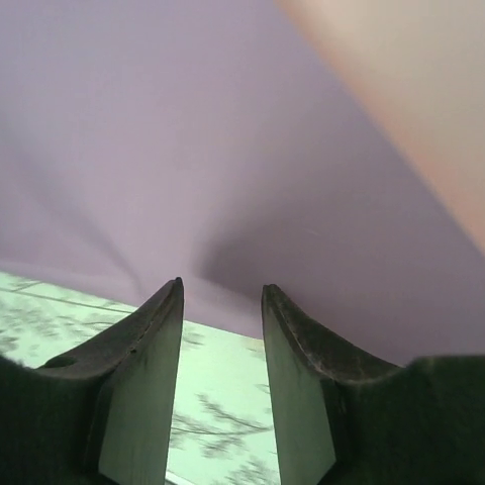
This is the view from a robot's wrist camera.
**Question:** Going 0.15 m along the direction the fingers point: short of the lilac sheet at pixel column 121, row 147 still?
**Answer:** No

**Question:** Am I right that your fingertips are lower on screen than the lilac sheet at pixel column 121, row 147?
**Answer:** Yes.

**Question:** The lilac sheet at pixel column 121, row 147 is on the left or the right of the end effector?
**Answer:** Easy: left.

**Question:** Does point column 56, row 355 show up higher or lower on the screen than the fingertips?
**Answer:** Point column 56, row 355 is lower in the photo.

